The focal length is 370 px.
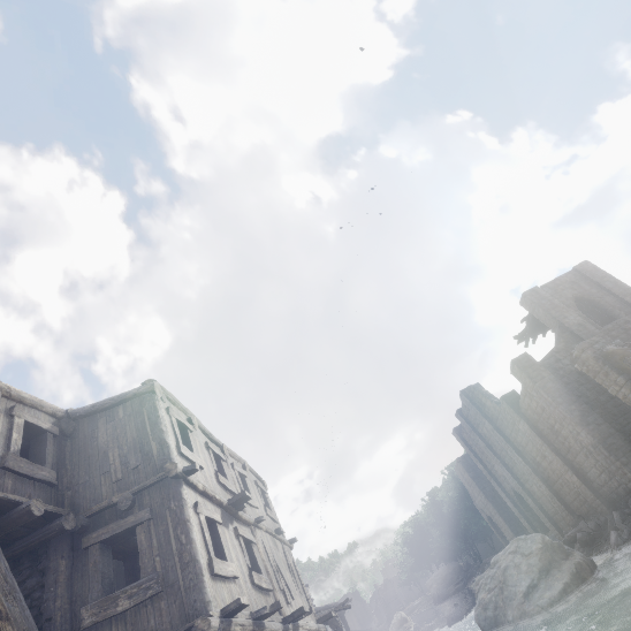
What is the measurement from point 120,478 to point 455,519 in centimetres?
6195

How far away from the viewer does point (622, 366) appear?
672 inches

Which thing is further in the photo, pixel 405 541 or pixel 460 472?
pixel 405 541

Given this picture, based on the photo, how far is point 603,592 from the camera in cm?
1634

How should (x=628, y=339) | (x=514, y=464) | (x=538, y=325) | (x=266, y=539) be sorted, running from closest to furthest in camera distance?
(x=266, y=539) < (x=628, y=339) < (x=538, y=325) < (x=514, y=464)

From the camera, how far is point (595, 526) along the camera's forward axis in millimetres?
22445

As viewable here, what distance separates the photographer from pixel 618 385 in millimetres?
17336

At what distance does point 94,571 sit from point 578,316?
2875 centimetres

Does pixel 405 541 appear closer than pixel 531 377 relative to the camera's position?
No

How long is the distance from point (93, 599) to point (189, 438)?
397 cm

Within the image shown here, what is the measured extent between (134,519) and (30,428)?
10.7 ft

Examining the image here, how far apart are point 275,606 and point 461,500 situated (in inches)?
2090

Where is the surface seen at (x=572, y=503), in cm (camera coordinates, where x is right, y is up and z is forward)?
(1830, -1338, 2591)

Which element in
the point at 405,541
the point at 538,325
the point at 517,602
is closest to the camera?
the point at 517,602

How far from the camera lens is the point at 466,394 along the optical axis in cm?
3348

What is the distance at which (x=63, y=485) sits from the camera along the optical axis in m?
8.17

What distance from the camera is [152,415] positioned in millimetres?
9033

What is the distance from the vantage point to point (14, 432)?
758 centimetres

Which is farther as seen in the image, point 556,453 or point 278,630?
point 556,453

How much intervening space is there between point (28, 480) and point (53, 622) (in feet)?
8.17

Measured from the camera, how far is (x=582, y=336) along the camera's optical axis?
23745mm

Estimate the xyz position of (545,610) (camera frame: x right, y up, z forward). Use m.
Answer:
(10.37, -13.31, 16.51)

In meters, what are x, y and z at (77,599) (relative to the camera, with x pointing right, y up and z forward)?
(-4.24, -5.08, 6.73)
